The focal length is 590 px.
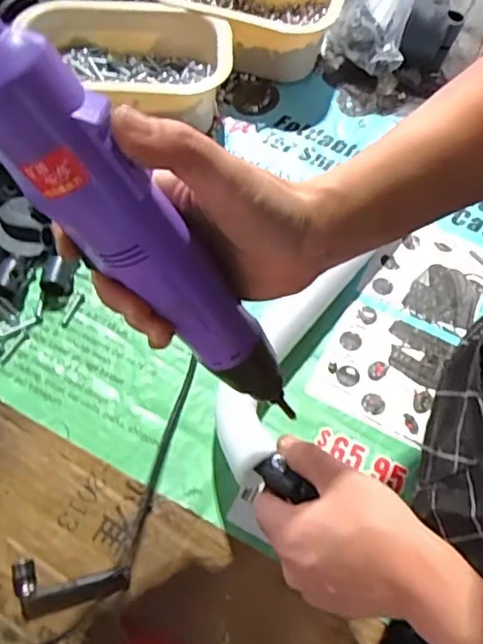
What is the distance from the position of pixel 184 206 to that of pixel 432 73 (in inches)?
20.36

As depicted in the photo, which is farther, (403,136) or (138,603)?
(138,603)

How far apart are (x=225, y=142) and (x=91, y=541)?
390 millimetres

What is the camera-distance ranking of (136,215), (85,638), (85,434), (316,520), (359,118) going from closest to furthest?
(136,215)
(316,520)
(85,638)
(85,434)
(359,118)

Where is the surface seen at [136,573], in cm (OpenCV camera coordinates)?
(-7.3, 17.3, 41.7)

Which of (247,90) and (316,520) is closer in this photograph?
(316,520)

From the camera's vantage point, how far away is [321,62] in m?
0.656

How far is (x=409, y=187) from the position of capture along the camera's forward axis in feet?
0.957

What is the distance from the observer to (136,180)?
0.757 feet

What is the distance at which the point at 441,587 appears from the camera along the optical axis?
29.1 cm

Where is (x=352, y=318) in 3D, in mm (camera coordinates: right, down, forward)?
(96, -3, 511)

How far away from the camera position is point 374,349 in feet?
1.636

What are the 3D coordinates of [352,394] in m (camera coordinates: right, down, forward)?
(0.090, 0.058, 0.481)

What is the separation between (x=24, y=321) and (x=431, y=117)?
35.6 centimetres

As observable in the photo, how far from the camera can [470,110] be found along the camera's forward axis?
289 millimetres

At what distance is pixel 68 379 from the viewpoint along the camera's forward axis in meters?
0.474

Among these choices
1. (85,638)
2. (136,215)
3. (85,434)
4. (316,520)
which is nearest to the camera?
(136,215)

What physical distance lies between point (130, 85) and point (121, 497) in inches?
13.60

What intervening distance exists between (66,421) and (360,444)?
0.745 ft

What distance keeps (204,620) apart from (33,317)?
268 millimetres

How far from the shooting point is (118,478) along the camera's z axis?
1.453 feet

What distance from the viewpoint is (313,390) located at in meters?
0.481

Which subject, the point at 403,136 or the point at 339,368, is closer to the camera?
the point at 403,136
